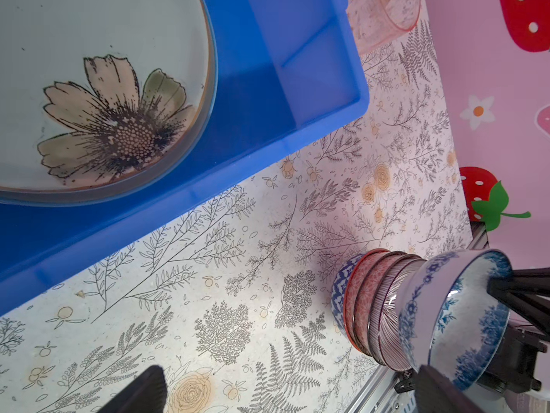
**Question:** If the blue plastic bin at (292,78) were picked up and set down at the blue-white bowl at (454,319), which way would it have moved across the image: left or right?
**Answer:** right

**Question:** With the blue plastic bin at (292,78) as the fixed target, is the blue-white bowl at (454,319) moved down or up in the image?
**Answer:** up

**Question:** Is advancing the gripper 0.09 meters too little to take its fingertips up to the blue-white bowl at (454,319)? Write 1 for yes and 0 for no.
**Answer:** 1

